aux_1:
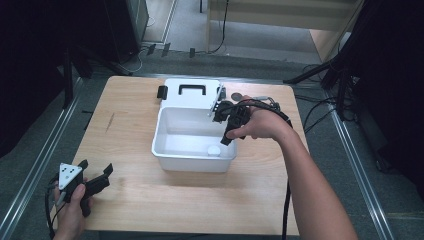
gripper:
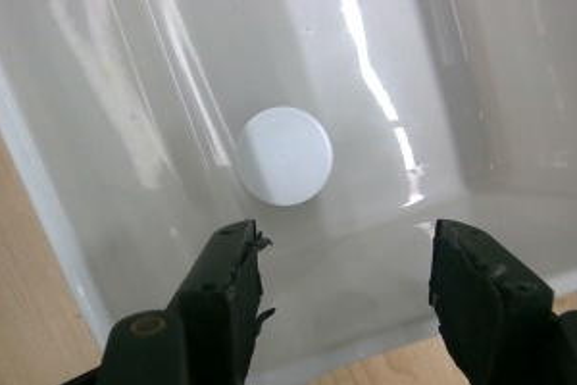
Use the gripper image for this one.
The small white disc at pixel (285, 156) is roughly 4.0 cm across.
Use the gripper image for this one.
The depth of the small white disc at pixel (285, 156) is 17.2 cm.
